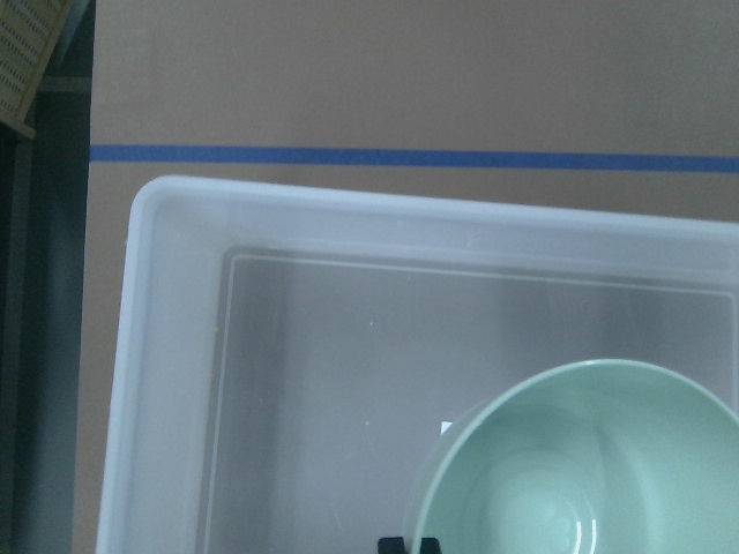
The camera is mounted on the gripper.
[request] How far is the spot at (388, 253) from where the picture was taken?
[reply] 11.8 inches
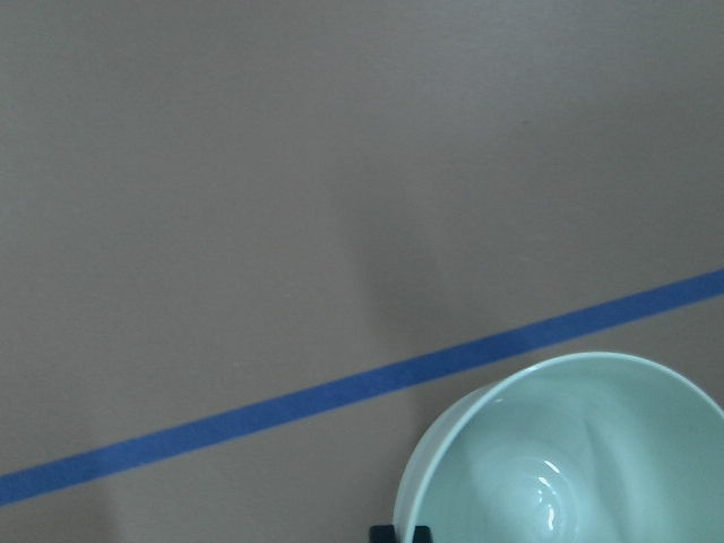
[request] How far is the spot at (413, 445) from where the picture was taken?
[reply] 7.7 inches
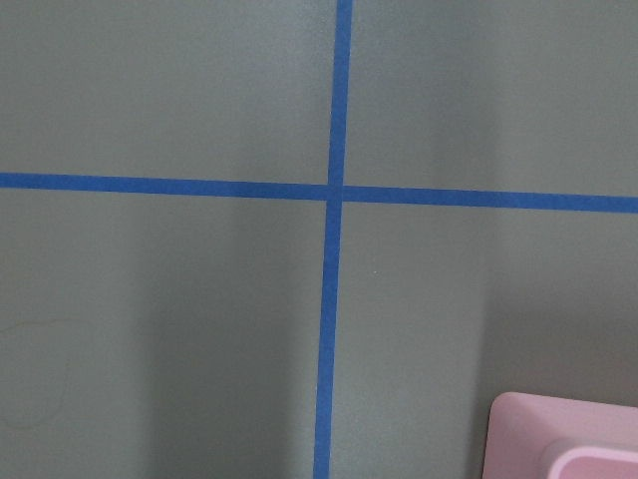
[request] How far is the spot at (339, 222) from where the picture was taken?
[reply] 11.5 inches
